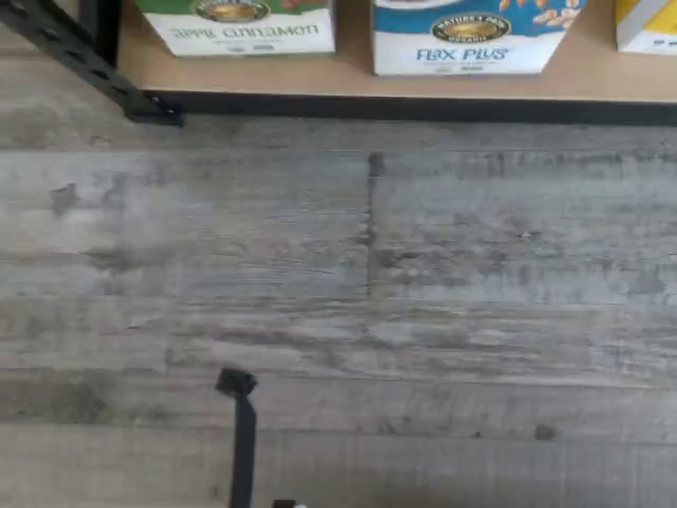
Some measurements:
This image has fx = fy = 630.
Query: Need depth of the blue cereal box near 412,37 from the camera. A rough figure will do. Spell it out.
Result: Four hundred twenty-one millimetres.
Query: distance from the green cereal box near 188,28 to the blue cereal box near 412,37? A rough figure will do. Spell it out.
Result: One hundred fifty-five millimetres.
